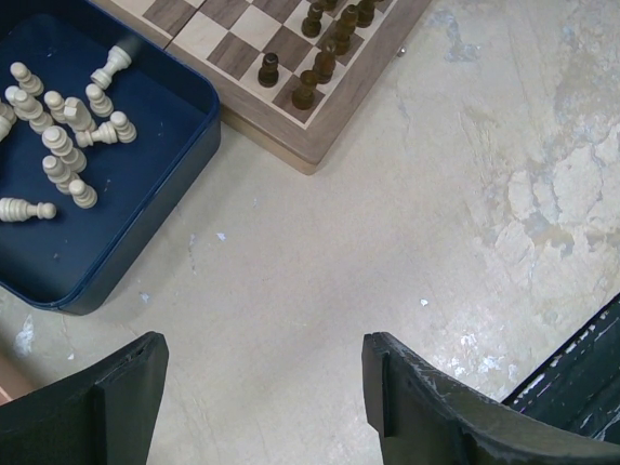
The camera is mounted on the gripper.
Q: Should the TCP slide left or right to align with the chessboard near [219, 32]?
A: Left, I think.
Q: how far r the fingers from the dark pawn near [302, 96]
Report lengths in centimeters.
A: About 25 cm straight-line.
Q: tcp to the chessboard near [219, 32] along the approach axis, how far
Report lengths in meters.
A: 0.29 m from the fingertips.
